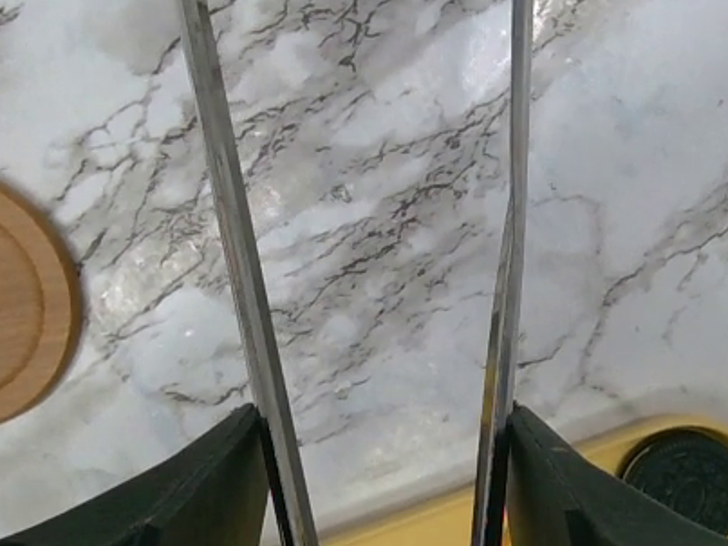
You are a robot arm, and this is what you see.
(1) Give the depth of the point at (504, 116) relative to the camera. [meters] Answer in JSON.
Solution: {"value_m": 0.241}
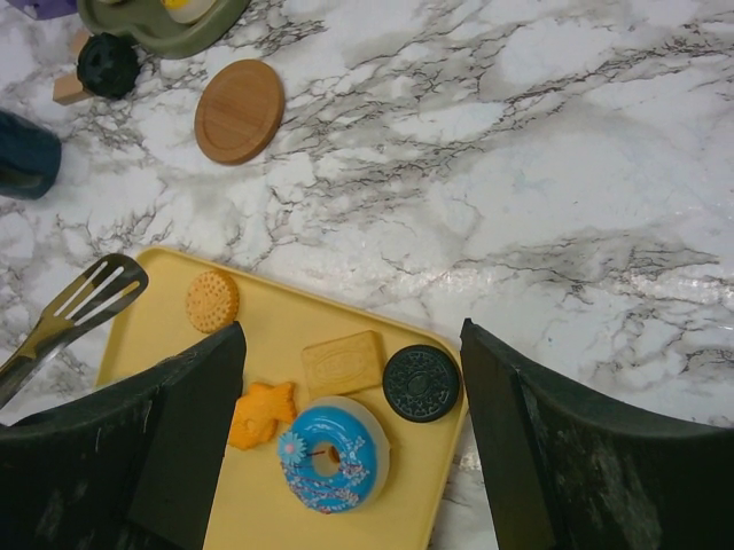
(2) Give the depth of the point at (588, 291) relative to the camera. [meters] Answer in JSON.
Solution: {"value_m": 0.248}
